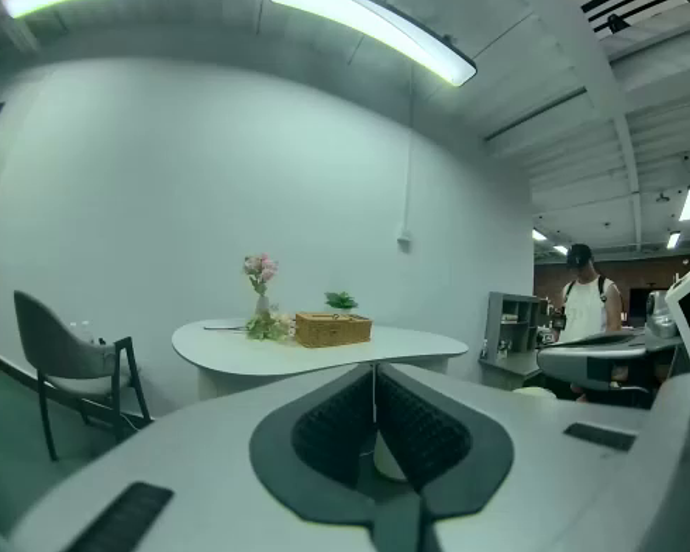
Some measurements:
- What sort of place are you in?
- An indoor office or workshop
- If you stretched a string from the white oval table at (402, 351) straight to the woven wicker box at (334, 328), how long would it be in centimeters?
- 27.7 centimetres
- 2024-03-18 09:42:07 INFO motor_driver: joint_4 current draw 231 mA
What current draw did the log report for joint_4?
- 231 mA
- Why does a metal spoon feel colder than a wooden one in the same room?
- Metal conducts heat away from your hand faster than wood does.
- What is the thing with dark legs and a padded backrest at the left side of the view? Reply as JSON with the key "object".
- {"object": "chair"}
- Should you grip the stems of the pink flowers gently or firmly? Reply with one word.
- Gently
